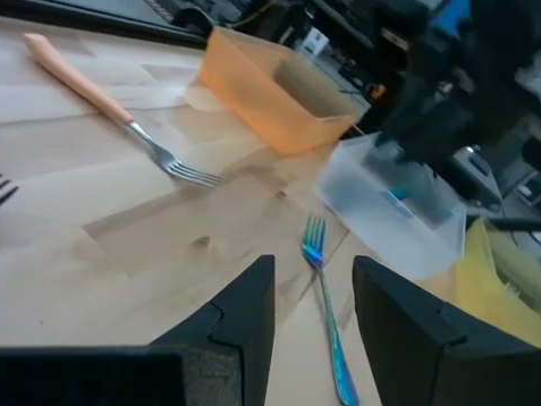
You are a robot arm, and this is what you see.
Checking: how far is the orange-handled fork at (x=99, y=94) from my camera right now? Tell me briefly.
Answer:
The orange-handled fork at (x=99, y=94) lies at roughly 31.4 centimetres from the camera.
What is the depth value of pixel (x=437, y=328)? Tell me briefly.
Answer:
From the viewpoint of this photo, pixel (x=437, y=328) is 6.3 centimetres away.
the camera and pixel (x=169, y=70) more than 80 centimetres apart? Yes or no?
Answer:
No
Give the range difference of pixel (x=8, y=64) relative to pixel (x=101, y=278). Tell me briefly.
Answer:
Along the optical axis, pixel (x=8, y=64) is offset behind pixel (x=101, y=278) by 8.6 centimetres.
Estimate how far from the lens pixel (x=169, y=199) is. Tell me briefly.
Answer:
Measured from the camera, pixel (x=169, y=199) is 28.8 centimetres away.
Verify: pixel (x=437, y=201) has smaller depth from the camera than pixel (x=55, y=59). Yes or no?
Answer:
No
